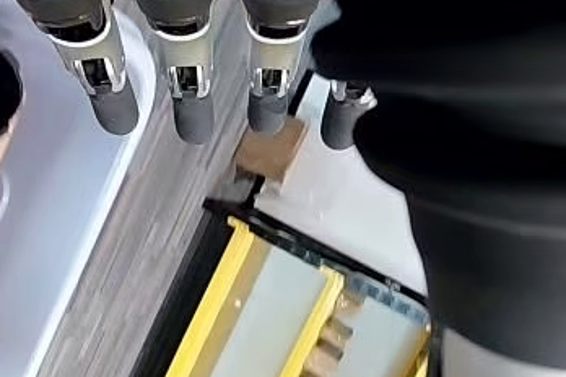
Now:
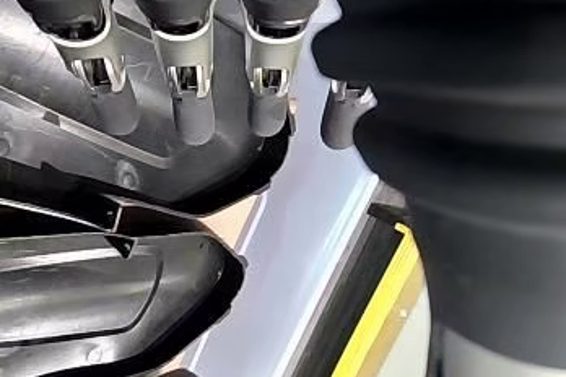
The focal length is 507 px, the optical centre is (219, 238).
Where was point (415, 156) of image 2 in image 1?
on the gripper
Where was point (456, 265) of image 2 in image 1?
on the gripper
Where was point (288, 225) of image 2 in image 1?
[36, 216]
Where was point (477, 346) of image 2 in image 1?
on the gripper
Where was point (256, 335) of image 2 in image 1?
[3, 339]
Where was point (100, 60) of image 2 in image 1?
on the gripper
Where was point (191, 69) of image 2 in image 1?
on the gripper
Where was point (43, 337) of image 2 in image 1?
out of view
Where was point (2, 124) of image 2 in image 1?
out of view
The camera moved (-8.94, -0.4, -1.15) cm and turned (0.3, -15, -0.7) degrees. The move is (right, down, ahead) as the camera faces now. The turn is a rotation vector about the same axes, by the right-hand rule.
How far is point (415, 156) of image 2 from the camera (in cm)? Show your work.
Match in image 1: it moves with the camera, so can't triangulate
Depth by eye ≈ 6.1 cm
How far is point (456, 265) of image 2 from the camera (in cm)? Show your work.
Match in image 1: it moves with the camera, so can't triangulate
Depth by eye ≈ 6.2 cm
